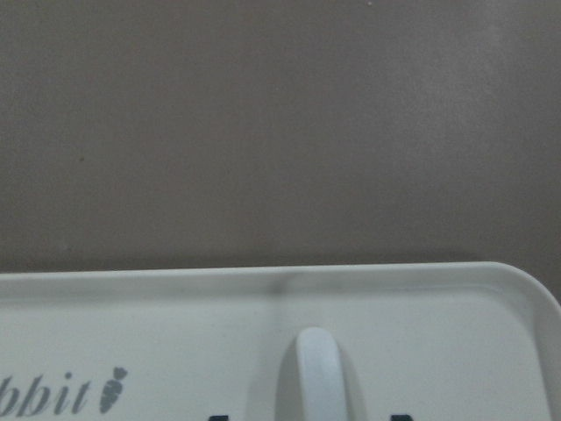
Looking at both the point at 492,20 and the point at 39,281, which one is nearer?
the point at 39,281

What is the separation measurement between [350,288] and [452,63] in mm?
144

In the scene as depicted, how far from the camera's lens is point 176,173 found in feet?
0.633

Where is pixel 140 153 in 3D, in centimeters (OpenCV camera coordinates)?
(-6.7, -2.8, 19.4)

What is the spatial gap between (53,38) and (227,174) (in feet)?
0.379

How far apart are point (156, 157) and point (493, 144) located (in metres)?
0.174

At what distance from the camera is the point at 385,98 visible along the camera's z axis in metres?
0.218

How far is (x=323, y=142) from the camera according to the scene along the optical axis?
207mm

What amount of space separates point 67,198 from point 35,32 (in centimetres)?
9.3

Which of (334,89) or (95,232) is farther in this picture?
(334,89)

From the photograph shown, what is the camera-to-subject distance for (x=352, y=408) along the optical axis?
16.9 centimetres

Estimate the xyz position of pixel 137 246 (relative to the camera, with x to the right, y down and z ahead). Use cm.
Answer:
(-6.4, 1.5, 18.1)

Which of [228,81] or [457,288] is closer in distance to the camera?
[457,288]

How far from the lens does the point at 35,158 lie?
18.7 cm

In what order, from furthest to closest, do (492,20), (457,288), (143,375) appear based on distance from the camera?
(492,20) → (457,288) → (143,375)

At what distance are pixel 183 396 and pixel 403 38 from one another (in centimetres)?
21.6

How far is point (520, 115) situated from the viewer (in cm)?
22.5

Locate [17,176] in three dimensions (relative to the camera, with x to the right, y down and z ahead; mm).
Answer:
(-119, -16, 184)

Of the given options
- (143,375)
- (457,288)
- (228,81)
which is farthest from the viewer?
(228,81)

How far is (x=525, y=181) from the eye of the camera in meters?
0.213

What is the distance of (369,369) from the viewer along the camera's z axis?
0.175m

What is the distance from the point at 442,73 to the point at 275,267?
5.76 inches

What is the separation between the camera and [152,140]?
0.196 meters
